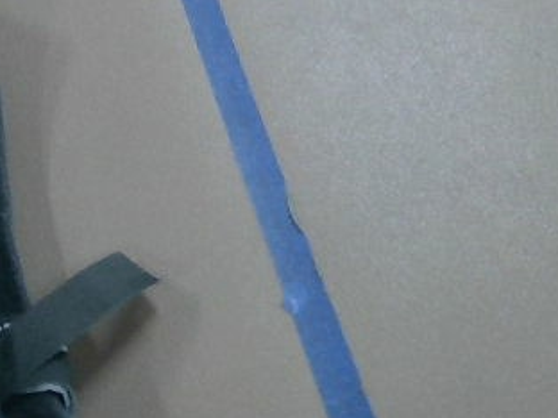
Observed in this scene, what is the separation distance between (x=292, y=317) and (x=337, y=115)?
0.058 m

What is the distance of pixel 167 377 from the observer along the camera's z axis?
0.634 ft

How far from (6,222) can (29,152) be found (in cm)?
2.4

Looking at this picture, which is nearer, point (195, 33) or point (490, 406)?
point (490, 406)

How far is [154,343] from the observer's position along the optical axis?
0.647ft

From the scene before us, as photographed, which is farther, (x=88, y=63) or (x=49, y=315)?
(x=88, y=63)

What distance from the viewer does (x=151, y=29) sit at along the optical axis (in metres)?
0.240

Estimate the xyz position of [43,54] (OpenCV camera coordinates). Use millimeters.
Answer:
(-69, -46, 238)

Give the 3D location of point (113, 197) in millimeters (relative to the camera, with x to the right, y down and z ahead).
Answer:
(-44, -3, 216)

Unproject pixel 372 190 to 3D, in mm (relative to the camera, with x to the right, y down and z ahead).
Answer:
(23, -5, 213)

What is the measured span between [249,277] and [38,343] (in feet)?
0.175

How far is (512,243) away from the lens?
0.205 m

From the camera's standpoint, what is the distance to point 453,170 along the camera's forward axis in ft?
0.703

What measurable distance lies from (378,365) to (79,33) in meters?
0.129

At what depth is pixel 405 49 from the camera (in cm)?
23.1

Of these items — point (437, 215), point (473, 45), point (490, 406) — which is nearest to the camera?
point (490, 406)

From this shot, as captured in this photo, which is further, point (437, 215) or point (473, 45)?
point (473, 45)

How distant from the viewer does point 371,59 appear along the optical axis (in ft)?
0.757

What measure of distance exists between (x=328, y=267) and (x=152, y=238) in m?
0.045

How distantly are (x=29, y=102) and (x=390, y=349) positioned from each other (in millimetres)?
121

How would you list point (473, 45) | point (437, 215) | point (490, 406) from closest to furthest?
point (490, 406), point (437, 215), point (473, 45)

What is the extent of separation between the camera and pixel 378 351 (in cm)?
19.4

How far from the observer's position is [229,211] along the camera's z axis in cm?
21.2
